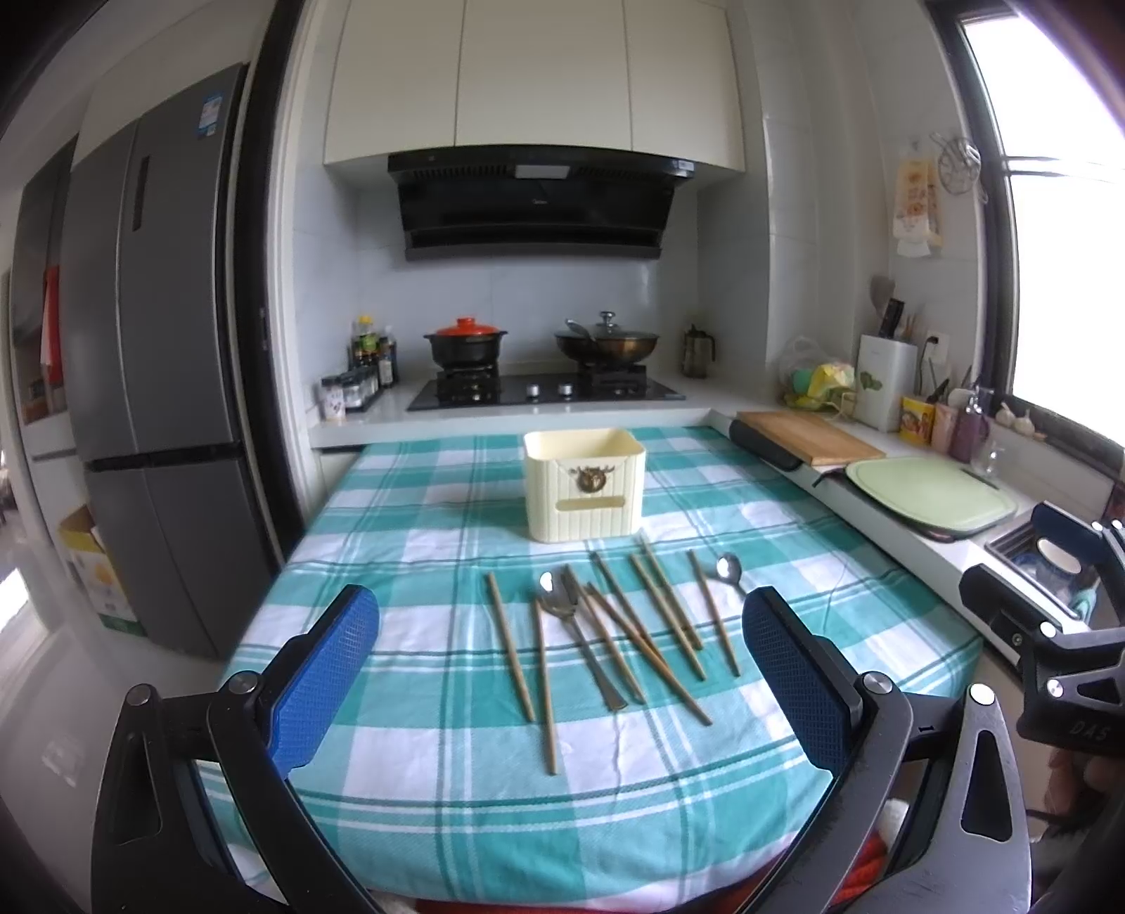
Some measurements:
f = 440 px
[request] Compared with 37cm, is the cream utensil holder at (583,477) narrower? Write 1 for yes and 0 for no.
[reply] 1
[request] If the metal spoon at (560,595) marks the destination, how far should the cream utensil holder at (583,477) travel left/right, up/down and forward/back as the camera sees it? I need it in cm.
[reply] 3.1cm to the left; 12.9cm down; 9.8cm back
